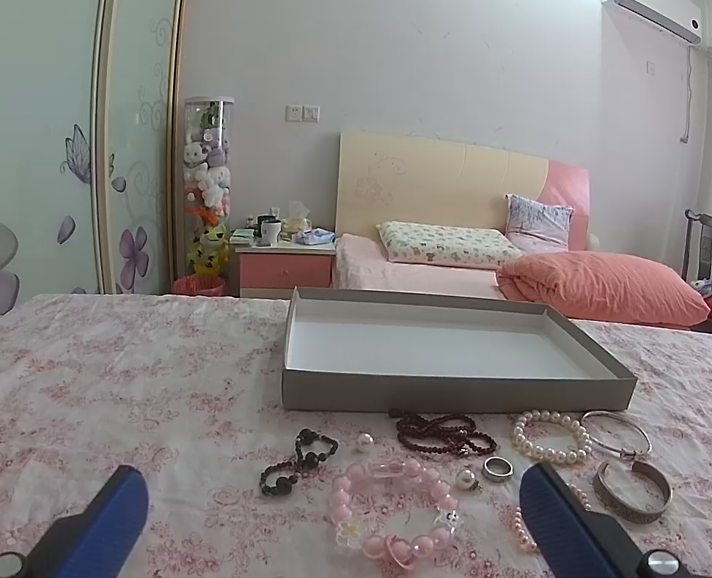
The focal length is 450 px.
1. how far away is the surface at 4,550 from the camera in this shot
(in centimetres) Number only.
15.7
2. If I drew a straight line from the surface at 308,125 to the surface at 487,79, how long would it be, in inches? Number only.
40.5
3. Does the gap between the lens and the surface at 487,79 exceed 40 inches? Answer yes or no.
yes
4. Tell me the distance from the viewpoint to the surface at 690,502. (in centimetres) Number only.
24.1
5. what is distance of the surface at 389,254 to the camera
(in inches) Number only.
79.0
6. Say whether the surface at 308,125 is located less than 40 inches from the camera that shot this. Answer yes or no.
no
